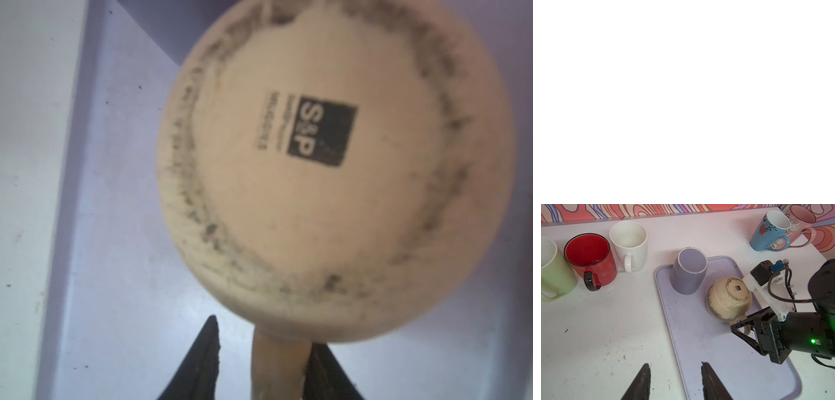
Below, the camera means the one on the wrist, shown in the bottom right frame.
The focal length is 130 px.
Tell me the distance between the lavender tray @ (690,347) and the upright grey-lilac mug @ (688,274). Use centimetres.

~15.8 centimetres

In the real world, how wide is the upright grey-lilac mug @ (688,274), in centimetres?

~7.9 centimetres

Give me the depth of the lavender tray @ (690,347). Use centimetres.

~31.5 centimetres

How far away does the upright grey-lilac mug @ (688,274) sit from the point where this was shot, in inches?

~11.9 inches

